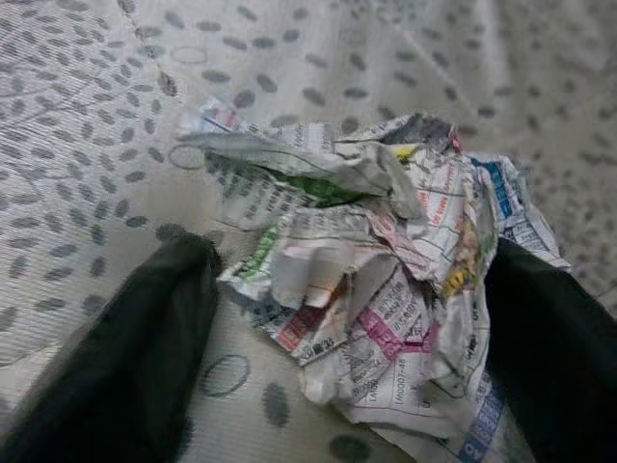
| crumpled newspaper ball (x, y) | (377,288) |
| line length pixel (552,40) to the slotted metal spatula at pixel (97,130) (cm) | not in frame |
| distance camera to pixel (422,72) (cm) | 14.0 |
